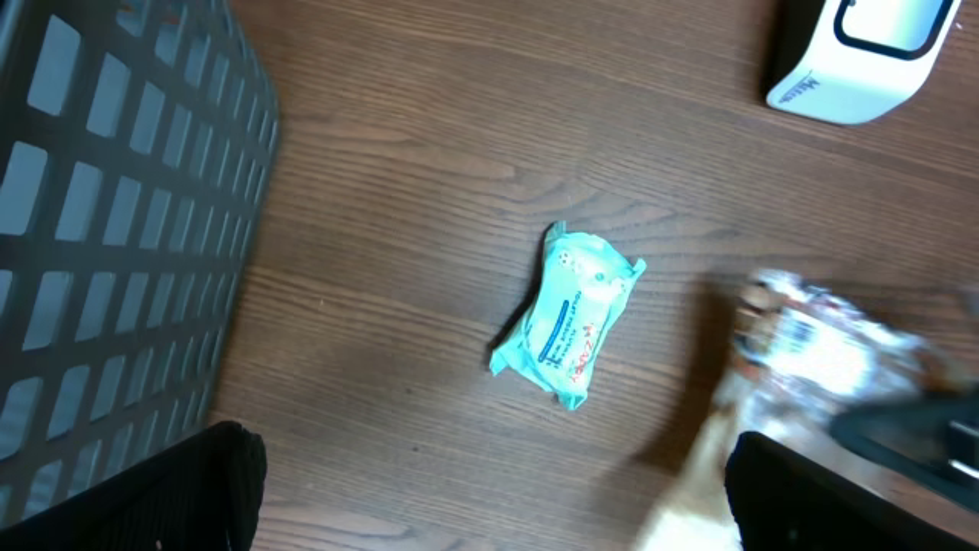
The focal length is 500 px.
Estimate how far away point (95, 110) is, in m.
0.165
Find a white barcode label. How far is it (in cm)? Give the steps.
Position in the image: (817, 354)
Edge pixels: (776, 336), (867, 373)
Span in pixels = sqrt((867 - 776)^2 + (373 - 336)^2) = 98 px
True span ≈ 6.8 cm
Depth = focal length * true span / span in pixels = 500 * 6.8 / 98 = 34.7 cm
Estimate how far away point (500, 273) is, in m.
0.384
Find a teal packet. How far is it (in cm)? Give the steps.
Position in the image: (548, 349)
Edge pixels: (535, 383), (601, 238)
Span in pixels = sqrt((601 - 535)^2 + (383 - 238)^2) = 159 px
True span ≈ 11.7 cm
Depth = focal length * true span / span in pixels = 500 * 11.7 / 159 = 36.8 cm
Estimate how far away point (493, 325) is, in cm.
38.2
